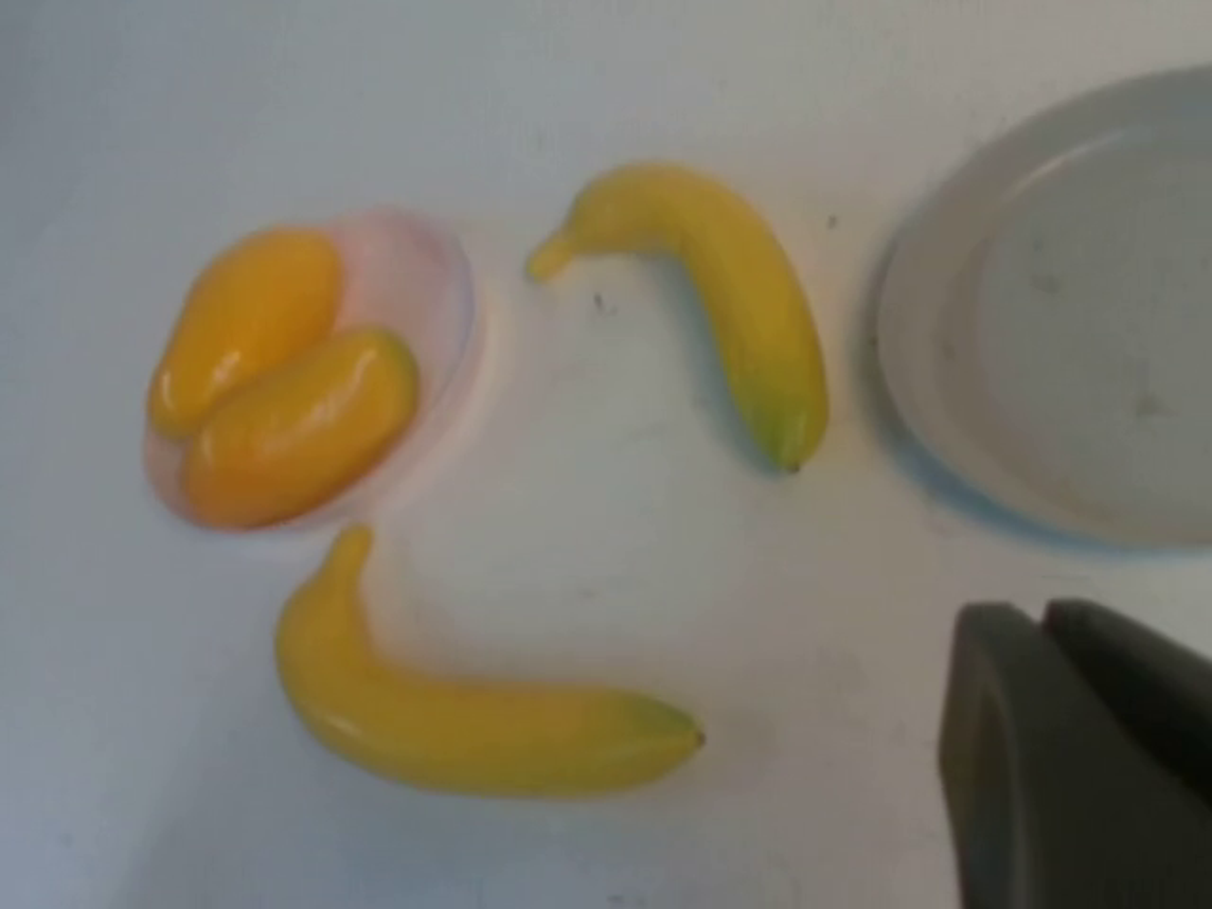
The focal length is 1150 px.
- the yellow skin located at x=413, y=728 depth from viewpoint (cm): 39
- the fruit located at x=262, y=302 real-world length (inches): 4
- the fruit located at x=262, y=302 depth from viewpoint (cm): 51
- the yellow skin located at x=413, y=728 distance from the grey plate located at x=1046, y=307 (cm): 26
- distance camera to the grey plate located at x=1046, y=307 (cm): 40
